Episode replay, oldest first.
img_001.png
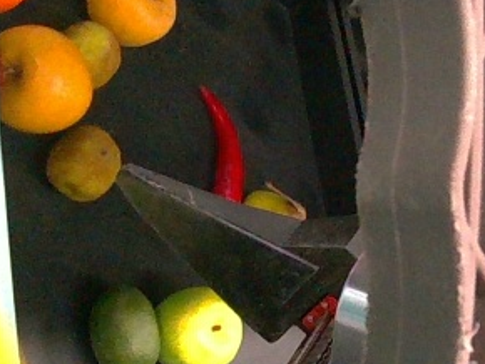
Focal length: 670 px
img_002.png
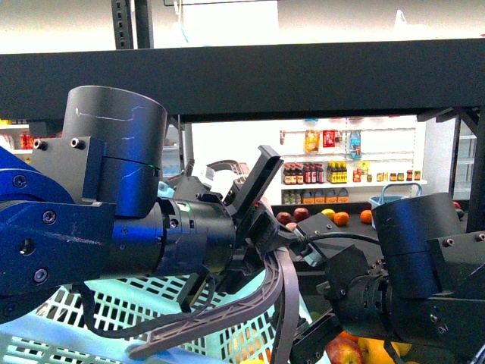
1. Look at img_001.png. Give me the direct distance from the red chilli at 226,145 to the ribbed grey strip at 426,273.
About 70.9 cm.
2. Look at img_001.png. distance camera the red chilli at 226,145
About 76.8 cm.
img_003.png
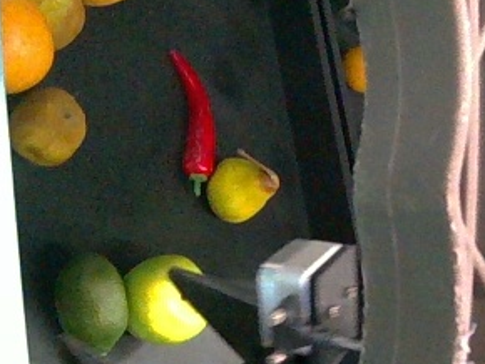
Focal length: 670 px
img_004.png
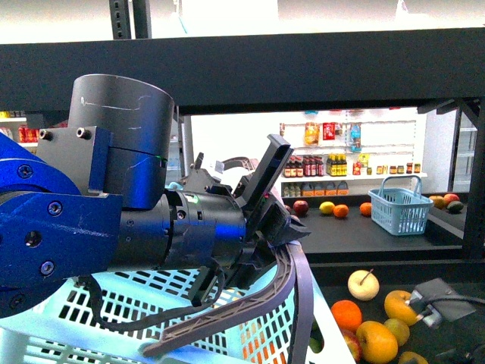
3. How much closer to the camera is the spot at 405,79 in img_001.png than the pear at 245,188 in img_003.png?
66.5 cm.
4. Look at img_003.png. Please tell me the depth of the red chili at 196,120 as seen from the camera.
About 75.1 cm.
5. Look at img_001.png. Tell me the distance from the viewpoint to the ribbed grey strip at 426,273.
About 6.1 cm.
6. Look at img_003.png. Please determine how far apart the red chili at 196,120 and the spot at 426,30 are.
About 69.1 cm.
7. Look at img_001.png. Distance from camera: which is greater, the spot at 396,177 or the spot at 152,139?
The spot at 152,139.
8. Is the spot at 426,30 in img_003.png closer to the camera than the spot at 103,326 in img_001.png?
Yes.
